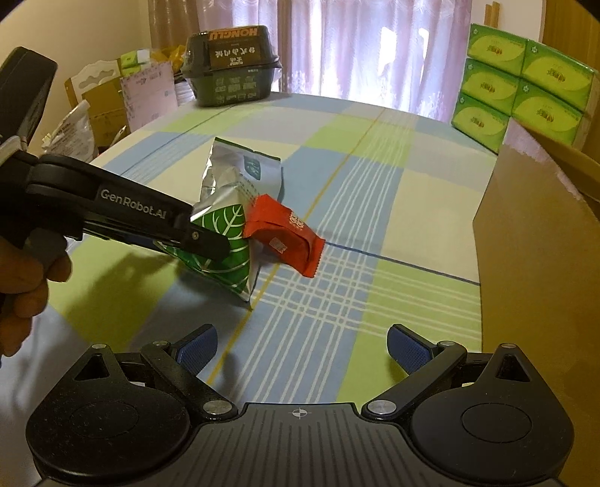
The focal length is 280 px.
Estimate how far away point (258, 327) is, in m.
0.187
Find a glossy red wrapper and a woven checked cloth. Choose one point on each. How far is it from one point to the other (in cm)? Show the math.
Glossy red wrapper: at (289, 240), depth ≈ 21.7 cm
Woven checked cloth: at (338, 300), depth ≈ 20.3 cm
Difference in the image plane ≈ 5.7 cm
Depth difference = 21.7 - 20.3 = 1.4 cm
Straight-line distance = √(difference in the image plane² + depth difference²) = √(5.7² + 1.4²) = 5.9 cm
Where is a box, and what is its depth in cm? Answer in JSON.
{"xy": [536, 240], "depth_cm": 12.2}
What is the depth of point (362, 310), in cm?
19.7
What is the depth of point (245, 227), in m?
0.210
